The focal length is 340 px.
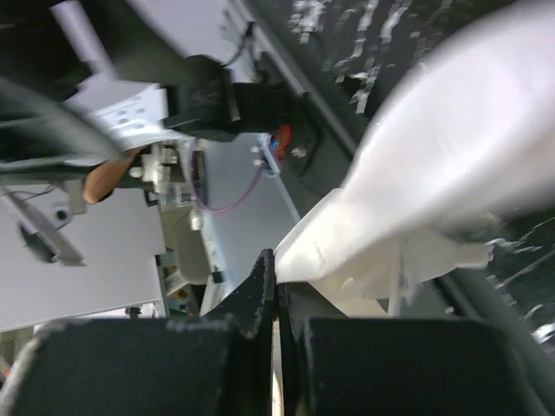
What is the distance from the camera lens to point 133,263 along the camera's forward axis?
216.6cm

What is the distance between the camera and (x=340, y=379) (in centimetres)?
3.0

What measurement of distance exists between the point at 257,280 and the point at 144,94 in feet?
1.204

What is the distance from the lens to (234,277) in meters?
0.707

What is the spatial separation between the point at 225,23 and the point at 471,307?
629 mm

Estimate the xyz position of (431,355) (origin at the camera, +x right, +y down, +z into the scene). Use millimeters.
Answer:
(14, 13, 31)

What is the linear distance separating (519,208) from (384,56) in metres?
0.168

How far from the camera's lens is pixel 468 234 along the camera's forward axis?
0.237 m

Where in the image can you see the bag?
(451, 157)

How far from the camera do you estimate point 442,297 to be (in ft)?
0.852

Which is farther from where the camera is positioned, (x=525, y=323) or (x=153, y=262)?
(x=153, y=262)

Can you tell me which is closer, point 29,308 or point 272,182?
point 272,182

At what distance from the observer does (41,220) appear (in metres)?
0.629

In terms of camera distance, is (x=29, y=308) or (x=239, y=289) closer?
(x=239, y=289)

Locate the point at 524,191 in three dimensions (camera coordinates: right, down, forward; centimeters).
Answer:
(14.7, -1.2, 20.3)

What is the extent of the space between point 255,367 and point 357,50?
0.333m

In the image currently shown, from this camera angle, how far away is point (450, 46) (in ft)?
0.776

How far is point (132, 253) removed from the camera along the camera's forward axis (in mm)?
2169
